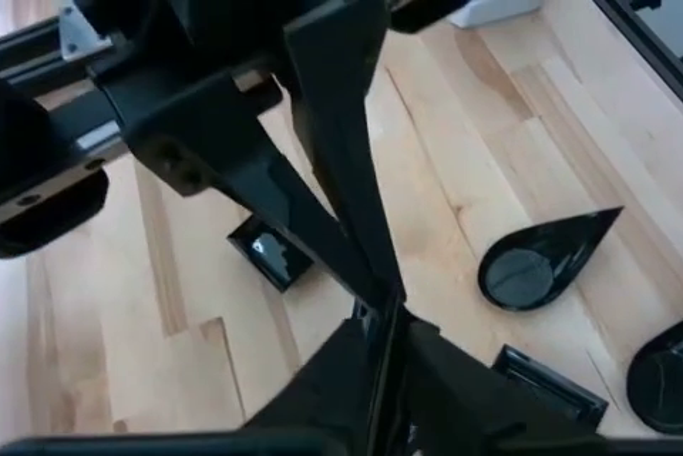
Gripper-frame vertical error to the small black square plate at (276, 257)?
down: 52 millimetres

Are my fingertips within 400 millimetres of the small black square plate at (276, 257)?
yep

